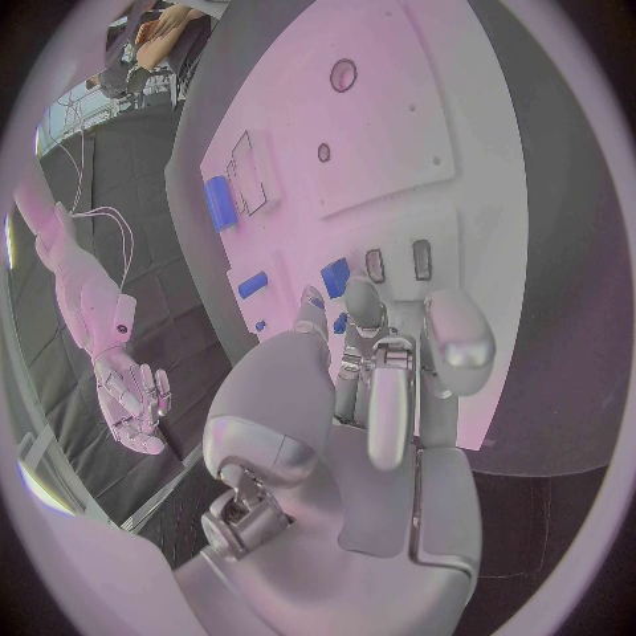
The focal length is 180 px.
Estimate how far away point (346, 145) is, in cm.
10.6
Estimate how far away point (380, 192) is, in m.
0.109
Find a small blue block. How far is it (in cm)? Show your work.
Location: (337, 274)
Opposite edges: (324, 283), (349, 274)
Apparent size = sqrt((349 - 324)^2 + (283 - 274)^2) = 27 px
True size ≈ 2.3 cm
Distance from the camera = focal length * true size / apparent size = 180 * 2.3 / 27 = 15.3 cm
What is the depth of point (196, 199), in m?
0.300
